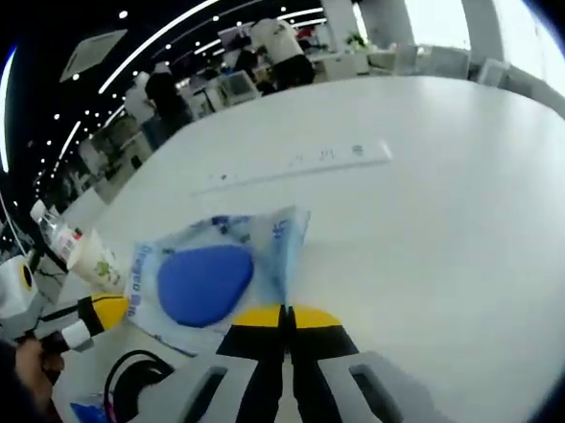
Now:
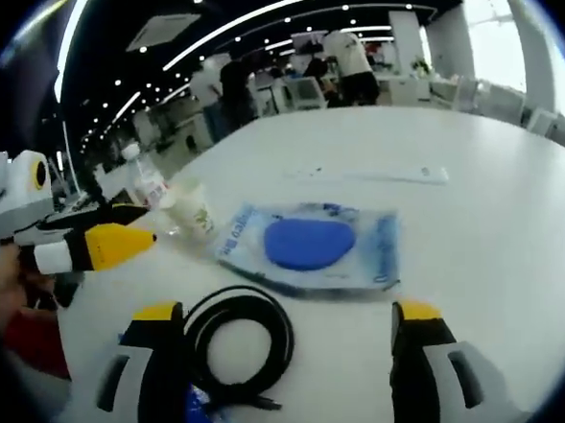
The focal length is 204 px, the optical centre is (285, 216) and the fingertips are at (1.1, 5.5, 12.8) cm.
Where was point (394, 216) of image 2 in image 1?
[291, 220]
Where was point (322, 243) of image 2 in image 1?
[216, 280]
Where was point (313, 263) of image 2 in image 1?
[207, 314]
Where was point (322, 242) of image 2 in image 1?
[216, 279]
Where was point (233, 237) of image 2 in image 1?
[135, 291]
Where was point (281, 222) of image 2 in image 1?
[172, 258]
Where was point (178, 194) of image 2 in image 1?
[82, 246]
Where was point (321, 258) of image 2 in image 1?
[216, 304]
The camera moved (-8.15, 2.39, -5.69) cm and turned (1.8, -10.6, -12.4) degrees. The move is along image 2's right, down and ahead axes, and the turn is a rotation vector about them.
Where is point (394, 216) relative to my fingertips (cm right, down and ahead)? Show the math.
Match in image 1: (291, 220)
Lens distortion: too large to triangulate
Depth by eye: about 19.7 cm
Right of the camera: about 11.7 cm
Down from the camera: about 0.0 cm
From the fingertips = (right, down, depth) - fingertips = (11.7, 0.0, 19.7) - (1.1, 5.5, 12.8) = (10.6, -5.5, 6.9) cm
Between the fingers? no
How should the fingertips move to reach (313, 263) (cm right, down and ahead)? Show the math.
Match in image 1: (207, 314)
Lens distortion: too large to triangulate
Depth by eye: about 19.6 cm
Right of the camera = (x - centre x) * depth / focal length = (313 - 285) * 19.6 / 204 = 2.7 cm
Down from the camera = (y - centre y) * depth / focal length = (263 - 216) * 19.6 / 204 = 4.5 cm
From the fingertips = (right, down, depth) - fingertips = (2.7, 4.5, 19.6) - (1.1, 5.5, 12.8) = (1.6, -1.0, 6.8) cm
Between the fingers? no
